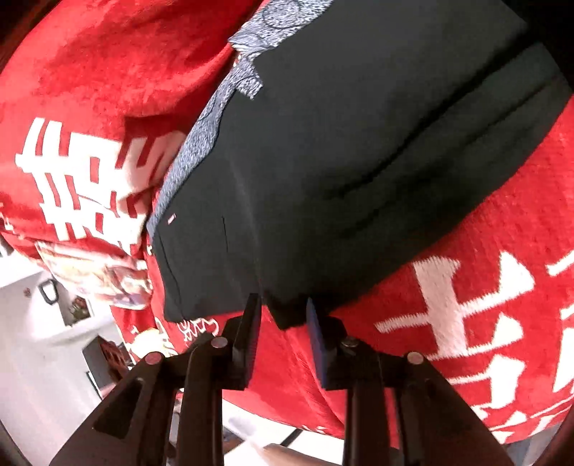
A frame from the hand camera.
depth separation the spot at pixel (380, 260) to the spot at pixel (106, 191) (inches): 6
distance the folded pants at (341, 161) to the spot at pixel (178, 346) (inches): 20
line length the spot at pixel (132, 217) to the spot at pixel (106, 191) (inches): 4
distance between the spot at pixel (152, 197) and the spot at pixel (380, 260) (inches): 16
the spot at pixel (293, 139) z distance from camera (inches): 5
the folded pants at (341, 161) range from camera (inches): 4
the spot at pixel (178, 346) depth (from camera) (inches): 17
